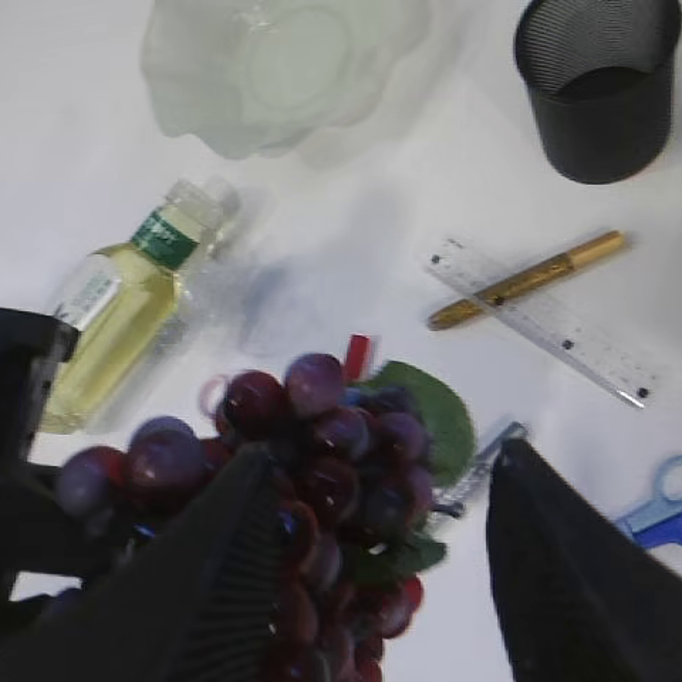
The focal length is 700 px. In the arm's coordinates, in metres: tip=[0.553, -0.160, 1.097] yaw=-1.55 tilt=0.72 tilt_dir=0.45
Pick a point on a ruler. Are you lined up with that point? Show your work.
Ruler: pixel (546, 331)
Where the gripper would land if lowered straight down: (551, 461)
Gap right in the picture ~ 0.002 m
Gap up in the picture ~ 0.078 m
Picture right, in the arm's axes = (cos(yaw), sin(yaw)) = (cos(-1.55), sin(-1.55)) = (0.021, -1.000)
Picture up, in the arm's axes = (-sin(yaw), cos(yaw)) = (1.000, 0.021)
Move = gap right * picture right + gap up * picture up = 0.002 * (0.021, -1.000) + 0.078 * (1.000, 0.021) = (0.078, 0.000) m
New position = tip + move = (0.553, -0.160) + (0.078, 0.000) = (0.631, -0.160) m
Length of the move = sqrt(0.078**2 + 0.000**2) = 0.078 m
Lined up (within 0.02 m)? 0.078 >= 0.02, so no
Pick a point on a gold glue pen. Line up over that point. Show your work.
Gold glue pen: pixel (524, 279)
Where the gripper would land if lowered straight down: (551, 461)
Gap right in the picture ~ -0.009 m
Gap up in the picture ~ 0.111 m
Picture right, in the arm's axes = (cos(yaw), sin(yaw)) = (cos(-1.55), sin(-1.55)) = (0.021, -1.000)
Picture up, in the arm's axes = (-sin(yaw), cos(yaw)) = (1.000, 0.021)
Move = gap right * picture right + gap up * picture up = -0.009 * (0.021, -1.000) + 0.111 * (1.000, 0.021) = (0.111, 0.011) m
New position = tip + move = (0.553, -0.160) + (0.111, 0.011) = (0.664, -0.149) m
Length of the move = sqrt(0.111**2 + 0.011**2) = 0.112 m
Lined up before moving (within 0.02 m)? 0.112 >= 0.02, so no
